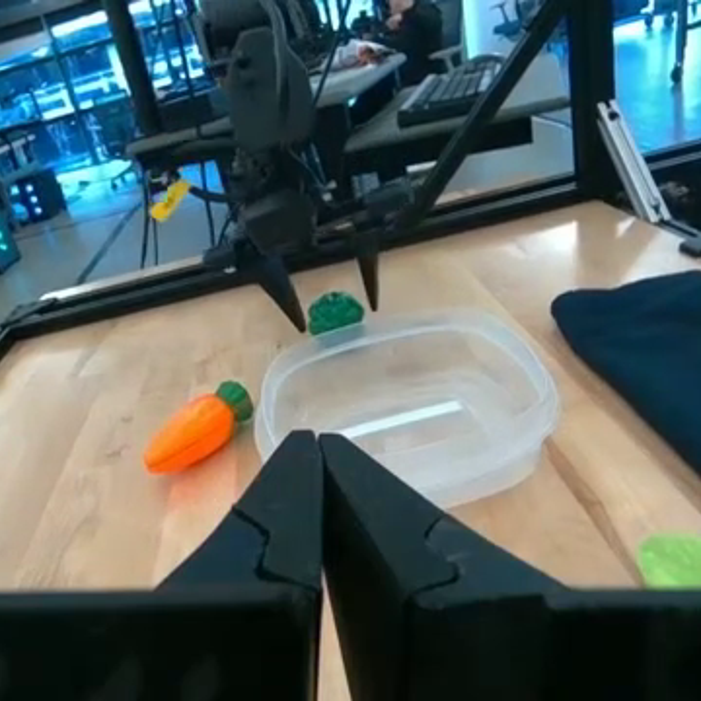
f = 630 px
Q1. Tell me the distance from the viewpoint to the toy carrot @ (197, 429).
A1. 44.5 centimetres

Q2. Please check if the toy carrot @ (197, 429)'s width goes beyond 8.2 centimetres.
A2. no

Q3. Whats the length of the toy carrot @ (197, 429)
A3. 8.9 centimetres

